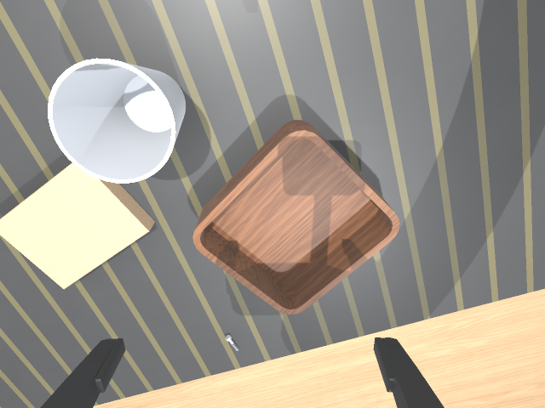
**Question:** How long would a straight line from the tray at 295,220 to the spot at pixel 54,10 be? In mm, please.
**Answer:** 294mm.

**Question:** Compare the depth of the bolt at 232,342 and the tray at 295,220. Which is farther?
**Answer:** The bolt.

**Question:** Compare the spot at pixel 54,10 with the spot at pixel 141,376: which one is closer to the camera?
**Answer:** The spot at pixel 54,10.

